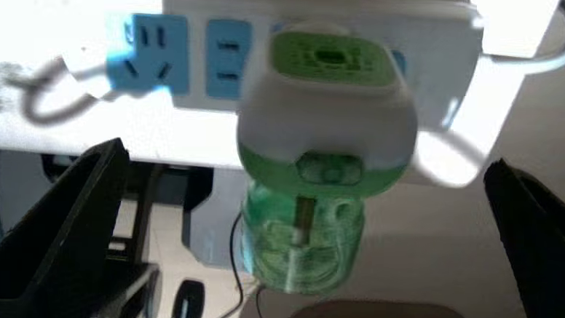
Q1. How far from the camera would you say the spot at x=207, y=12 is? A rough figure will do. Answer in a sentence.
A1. It's about 18 cm away.

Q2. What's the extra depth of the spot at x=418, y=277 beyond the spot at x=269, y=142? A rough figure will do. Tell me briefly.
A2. 134 cm farther.

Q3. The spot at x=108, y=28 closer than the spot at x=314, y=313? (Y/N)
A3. Y

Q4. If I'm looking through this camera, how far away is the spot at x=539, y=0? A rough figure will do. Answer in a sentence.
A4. I'd estimate 20 cm.

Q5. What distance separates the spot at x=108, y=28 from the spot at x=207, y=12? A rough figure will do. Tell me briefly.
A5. 4 cm

